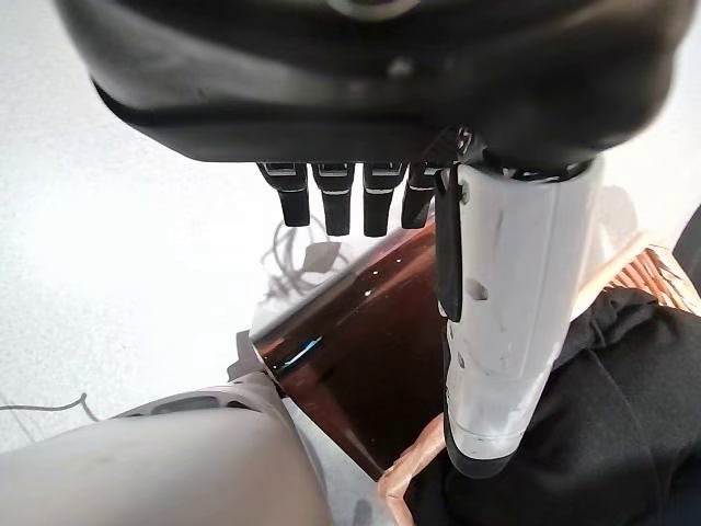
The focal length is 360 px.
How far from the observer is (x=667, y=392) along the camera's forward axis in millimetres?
222

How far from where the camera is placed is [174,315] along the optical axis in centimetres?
56.1

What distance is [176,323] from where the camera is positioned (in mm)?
560

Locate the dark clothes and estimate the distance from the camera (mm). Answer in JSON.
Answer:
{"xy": [613, 416], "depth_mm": 211}

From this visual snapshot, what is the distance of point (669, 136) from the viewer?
0.79 meters

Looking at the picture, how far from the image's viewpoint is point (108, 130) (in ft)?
1.95

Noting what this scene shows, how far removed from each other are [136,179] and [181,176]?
0.228 feet

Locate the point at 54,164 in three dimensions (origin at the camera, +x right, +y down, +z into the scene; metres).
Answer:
(-0.492, -0.150, 0.572)

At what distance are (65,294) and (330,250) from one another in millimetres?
409

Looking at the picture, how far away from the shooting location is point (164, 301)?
1.845 feet

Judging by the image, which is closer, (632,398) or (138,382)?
(632,398)

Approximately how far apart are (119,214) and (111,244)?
0.169ft

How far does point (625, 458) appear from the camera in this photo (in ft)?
0.64

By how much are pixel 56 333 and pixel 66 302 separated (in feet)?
0.15

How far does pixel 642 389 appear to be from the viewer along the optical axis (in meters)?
0.22

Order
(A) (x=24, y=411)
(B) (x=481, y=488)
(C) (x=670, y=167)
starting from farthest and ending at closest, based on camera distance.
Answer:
(C) (x=670, y=167) > (A) (x=24, y=411) > (B) (x=481, y=488)

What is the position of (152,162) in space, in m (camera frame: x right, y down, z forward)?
(-0.348, -0.160, 0.599)

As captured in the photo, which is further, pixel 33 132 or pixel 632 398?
pixel 33 132

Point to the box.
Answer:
(351, 363)
